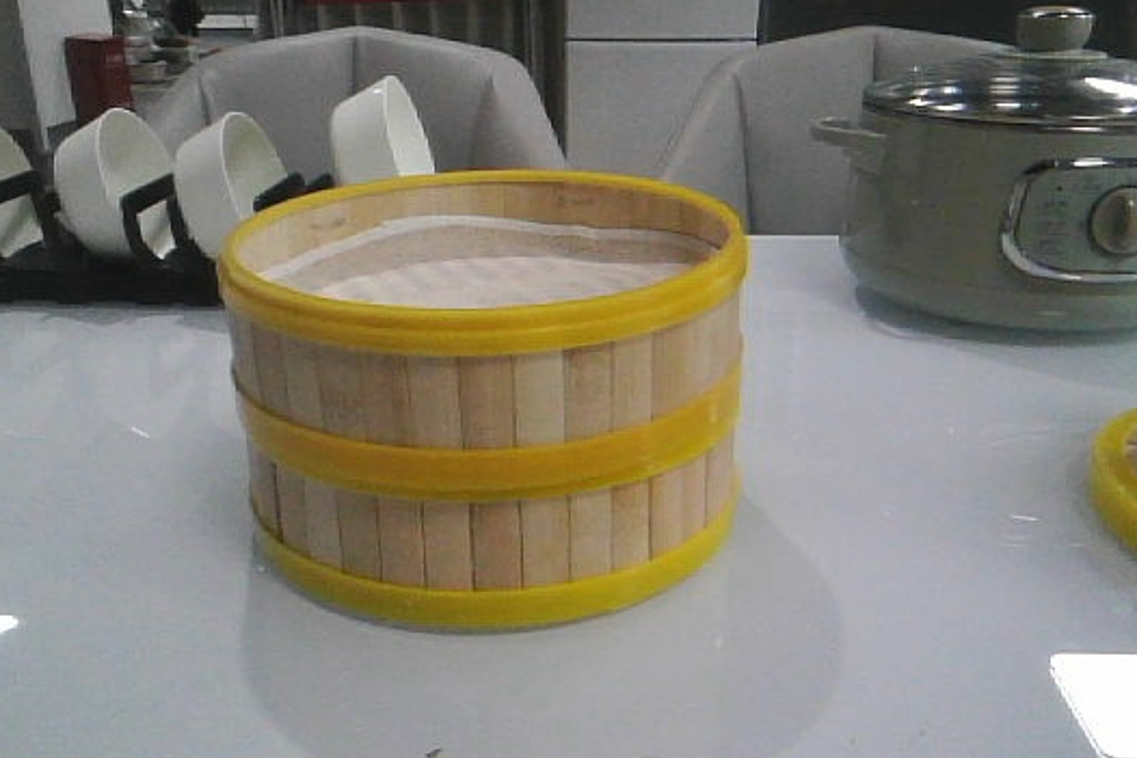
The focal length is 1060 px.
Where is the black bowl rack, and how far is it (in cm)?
(178, 279), 76.7 cm
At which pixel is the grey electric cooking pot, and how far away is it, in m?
(1040, 184), 0.633 m
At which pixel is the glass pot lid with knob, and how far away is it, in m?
(1053, 72), 0.701 m
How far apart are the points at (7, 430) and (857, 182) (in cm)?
55.6
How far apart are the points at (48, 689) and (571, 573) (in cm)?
19.0
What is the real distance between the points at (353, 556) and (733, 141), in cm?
79.9
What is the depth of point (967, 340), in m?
0.71
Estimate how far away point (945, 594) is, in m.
0.43
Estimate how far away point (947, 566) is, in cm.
44.9
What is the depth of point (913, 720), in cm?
36.0
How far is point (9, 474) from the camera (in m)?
0.53
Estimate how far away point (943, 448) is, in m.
0.56
